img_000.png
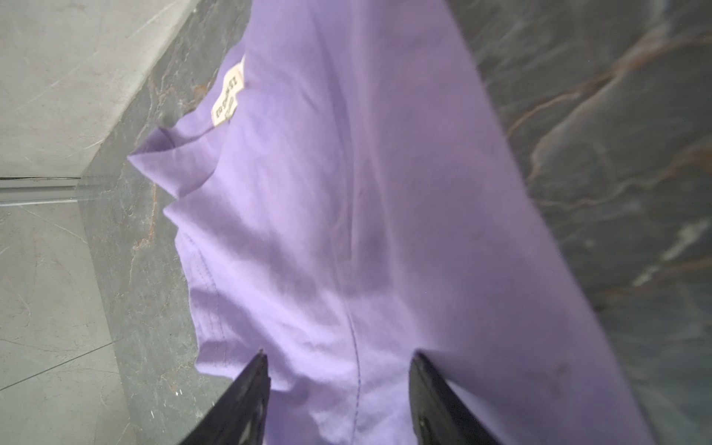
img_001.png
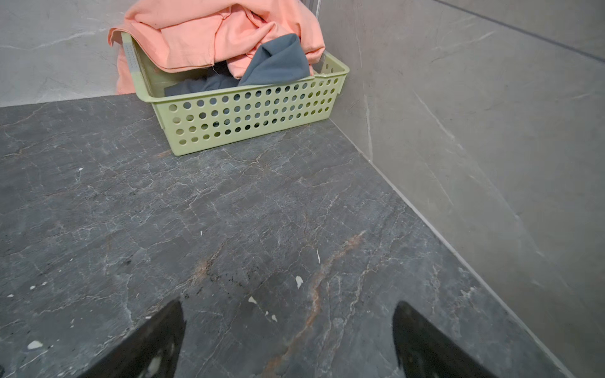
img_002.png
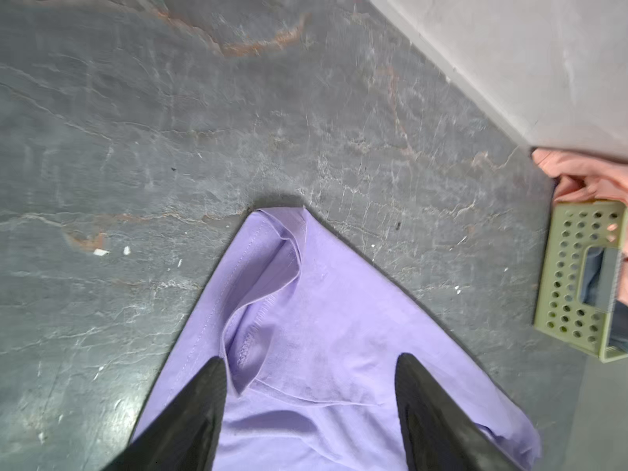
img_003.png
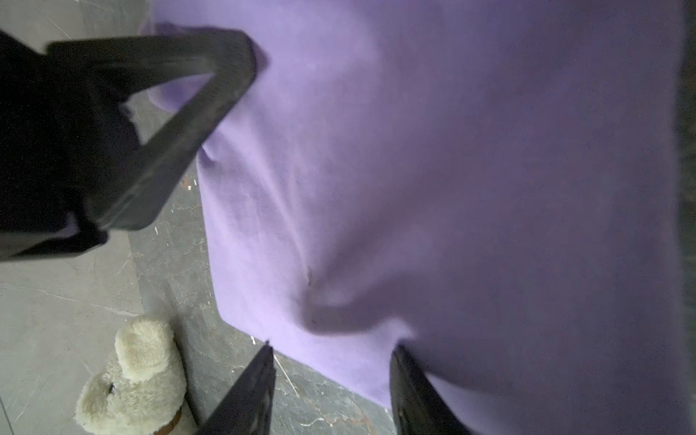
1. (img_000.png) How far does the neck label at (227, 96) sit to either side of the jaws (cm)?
5.7 centimetres left.
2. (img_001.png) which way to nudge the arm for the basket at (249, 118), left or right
Left, no doubt.
